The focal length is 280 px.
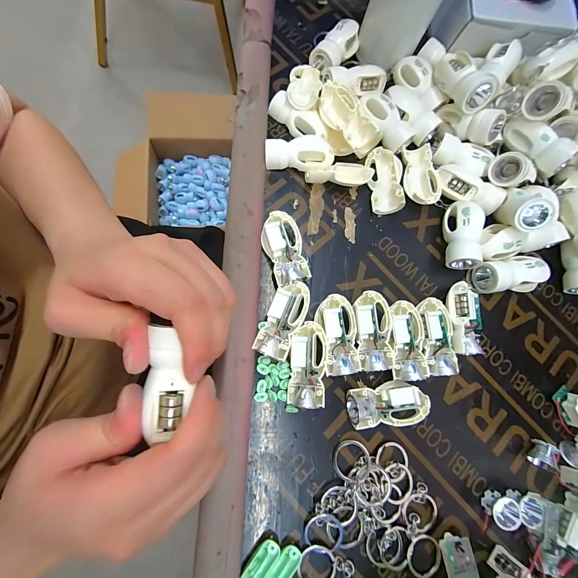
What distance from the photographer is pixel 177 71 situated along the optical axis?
3.854ft

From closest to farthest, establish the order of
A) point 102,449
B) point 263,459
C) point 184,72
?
point 102,449 < point 263,459 < point 184,72

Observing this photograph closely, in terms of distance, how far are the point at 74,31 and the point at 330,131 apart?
224.9cm

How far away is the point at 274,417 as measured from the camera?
0.759ft

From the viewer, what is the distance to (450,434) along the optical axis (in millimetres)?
248

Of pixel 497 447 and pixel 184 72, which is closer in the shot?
pixel 497 447

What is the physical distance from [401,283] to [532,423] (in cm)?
17.2

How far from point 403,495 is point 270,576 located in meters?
0.117

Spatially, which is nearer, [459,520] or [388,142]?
[459,520]

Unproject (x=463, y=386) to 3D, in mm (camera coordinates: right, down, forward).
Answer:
(160, 89, 258)

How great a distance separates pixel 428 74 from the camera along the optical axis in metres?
0.290

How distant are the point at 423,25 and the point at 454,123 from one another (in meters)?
0.109

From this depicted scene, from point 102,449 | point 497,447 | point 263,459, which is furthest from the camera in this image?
point 497,447

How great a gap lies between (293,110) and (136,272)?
238mm

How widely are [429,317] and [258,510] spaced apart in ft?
0.682

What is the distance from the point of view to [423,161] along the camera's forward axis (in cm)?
29.1

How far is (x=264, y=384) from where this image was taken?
9.21 inches

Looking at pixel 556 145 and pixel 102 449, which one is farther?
pixel 556 145

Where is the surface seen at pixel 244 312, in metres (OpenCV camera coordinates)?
(-0.038, 0.020, 0.242)

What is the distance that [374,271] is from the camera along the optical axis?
0.893 feet

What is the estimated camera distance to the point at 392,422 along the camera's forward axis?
0.229 meters

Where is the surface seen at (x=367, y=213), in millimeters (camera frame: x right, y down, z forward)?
(79, -76, 284)

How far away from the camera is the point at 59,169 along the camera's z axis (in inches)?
9.76
